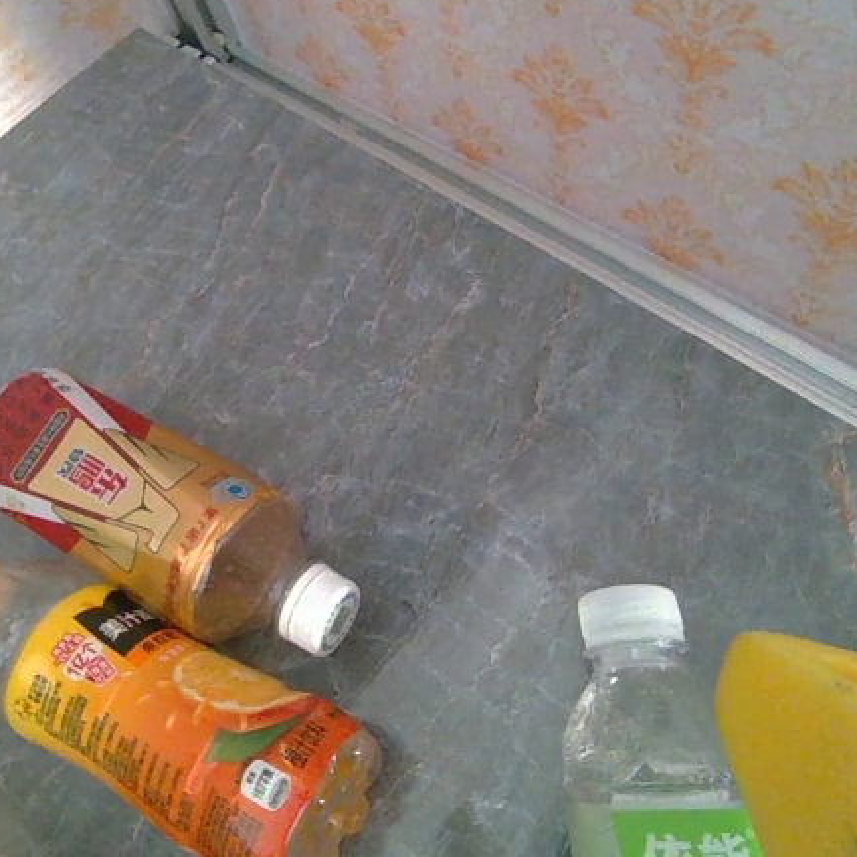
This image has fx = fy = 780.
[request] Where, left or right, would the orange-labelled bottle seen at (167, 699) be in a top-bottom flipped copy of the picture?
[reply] left
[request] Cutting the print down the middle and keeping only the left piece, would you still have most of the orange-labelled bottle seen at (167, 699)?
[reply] yes
